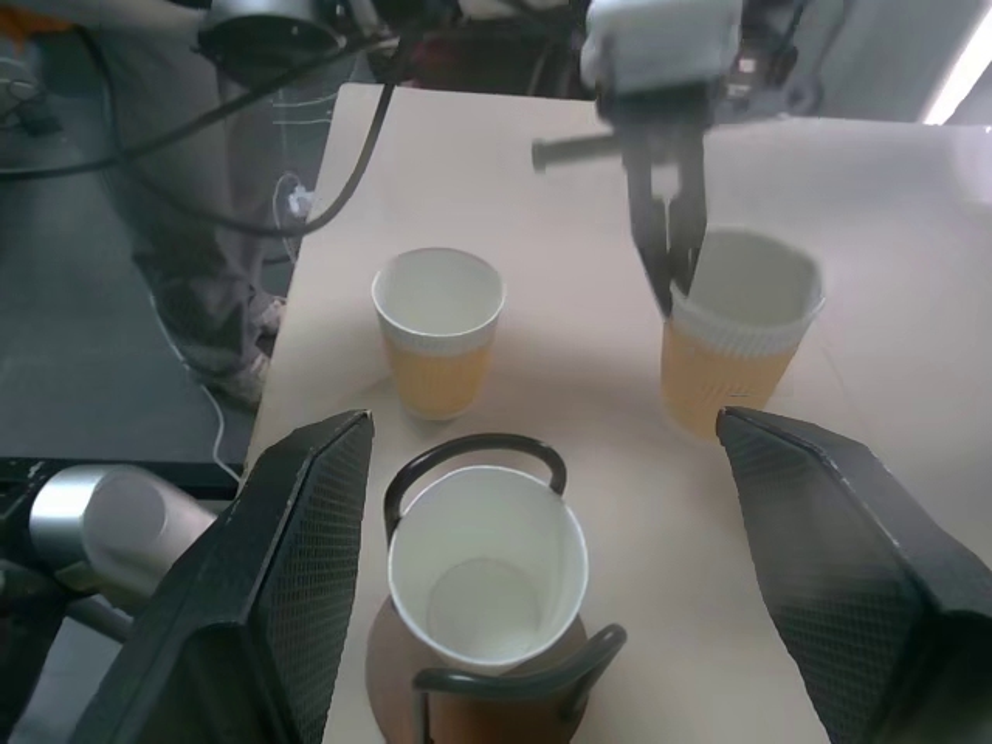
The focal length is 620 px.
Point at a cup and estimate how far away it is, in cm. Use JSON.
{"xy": [439, 298], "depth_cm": 36.6}
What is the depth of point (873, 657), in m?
0.06
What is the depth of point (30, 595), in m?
0.35
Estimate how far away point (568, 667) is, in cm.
18.6
